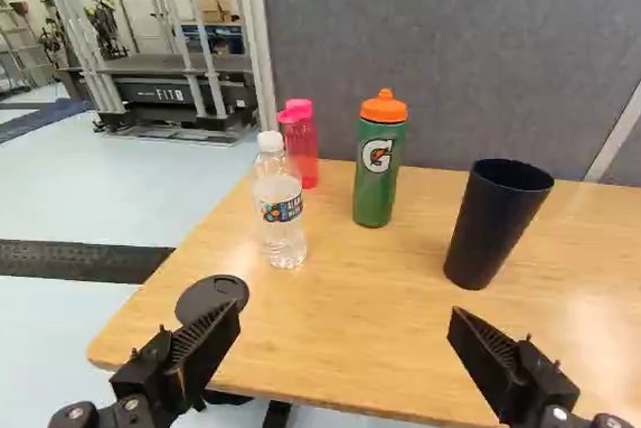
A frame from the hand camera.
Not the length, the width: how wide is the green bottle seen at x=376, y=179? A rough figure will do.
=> around 0.07 m
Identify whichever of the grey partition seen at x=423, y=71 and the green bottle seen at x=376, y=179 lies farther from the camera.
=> the grey partition
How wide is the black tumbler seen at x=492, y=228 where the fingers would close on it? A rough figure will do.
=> around 0.08 m
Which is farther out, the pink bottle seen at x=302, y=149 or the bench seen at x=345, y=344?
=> the pink bottle
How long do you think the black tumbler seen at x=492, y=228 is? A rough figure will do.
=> around 0.18 m
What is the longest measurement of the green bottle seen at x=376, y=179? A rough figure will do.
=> around 0.22 m
